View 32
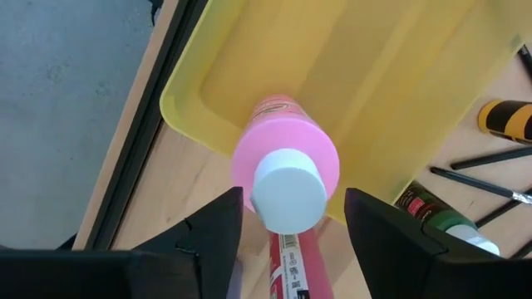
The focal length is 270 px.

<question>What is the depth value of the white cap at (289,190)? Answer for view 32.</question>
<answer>93 mm</answer>
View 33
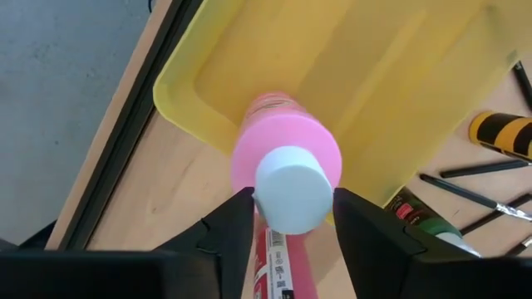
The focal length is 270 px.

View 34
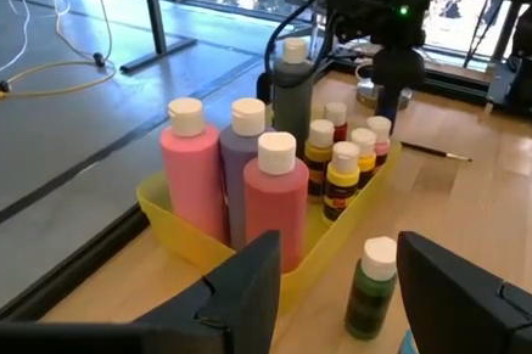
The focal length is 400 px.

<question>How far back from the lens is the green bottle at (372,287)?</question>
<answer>299 mm</answer>
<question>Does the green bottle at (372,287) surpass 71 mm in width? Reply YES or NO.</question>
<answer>NO</answer>
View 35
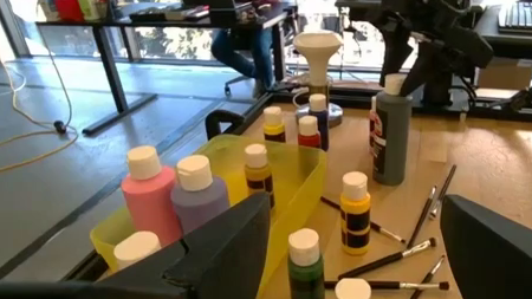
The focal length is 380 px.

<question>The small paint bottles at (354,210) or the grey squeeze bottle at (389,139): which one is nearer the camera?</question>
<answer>the small paint bottles</answer>
